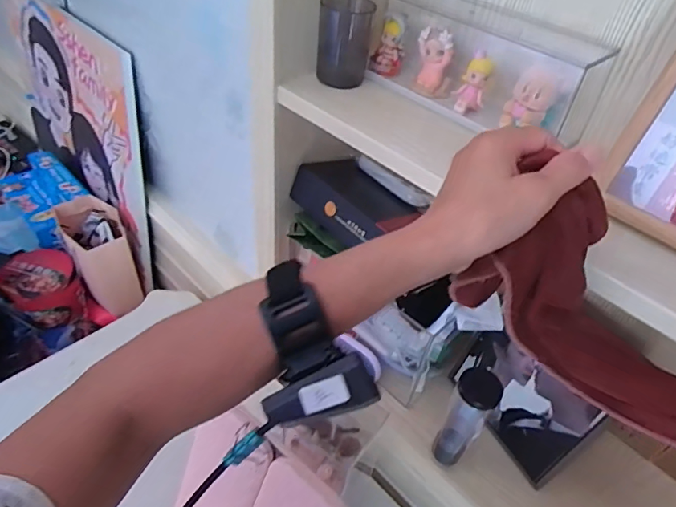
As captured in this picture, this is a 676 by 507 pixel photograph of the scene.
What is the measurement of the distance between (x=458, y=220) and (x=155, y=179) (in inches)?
33.28

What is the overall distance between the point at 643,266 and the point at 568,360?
4.14 inches

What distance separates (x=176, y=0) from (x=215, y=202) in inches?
14.77

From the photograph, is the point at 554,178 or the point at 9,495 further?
the point at 554,178

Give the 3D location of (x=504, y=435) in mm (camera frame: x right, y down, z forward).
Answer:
(236, 257, 674)

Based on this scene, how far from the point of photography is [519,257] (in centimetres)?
31.7

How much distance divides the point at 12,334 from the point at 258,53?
872 millimetres

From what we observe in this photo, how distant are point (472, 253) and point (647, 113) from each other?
23.6 cm

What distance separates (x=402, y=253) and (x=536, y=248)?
9.2cm

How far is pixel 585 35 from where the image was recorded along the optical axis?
1.573 ft

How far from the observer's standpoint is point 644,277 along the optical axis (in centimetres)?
39.7

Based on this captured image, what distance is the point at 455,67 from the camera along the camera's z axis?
57.7 cm

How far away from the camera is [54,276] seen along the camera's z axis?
1009 millimetres

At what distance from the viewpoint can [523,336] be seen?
0.38 meters

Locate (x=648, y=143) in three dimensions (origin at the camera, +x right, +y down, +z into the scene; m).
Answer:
(0.270, -0.096, 0.415)

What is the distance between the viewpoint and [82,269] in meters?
0.99

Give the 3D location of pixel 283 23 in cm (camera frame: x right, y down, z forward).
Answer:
(-6.1, -25.8, 53.5)

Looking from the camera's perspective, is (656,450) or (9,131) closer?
(656,450)

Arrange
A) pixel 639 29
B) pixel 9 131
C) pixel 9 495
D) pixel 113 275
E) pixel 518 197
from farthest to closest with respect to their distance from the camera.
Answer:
1. pixel 9 131
2. pixel 113 275
3. pixel 639 29
4. pixel 518 197
5. pixel 9 495

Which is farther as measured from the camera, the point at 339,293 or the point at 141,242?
the point at 141,242

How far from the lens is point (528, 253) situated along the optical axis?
0.32 meters

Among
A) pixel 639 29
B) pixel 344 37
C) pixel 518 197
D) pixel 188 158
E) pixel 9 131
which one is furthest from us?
pixel 9 131

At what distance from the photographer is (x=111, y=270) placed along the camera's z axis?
3.410 ft
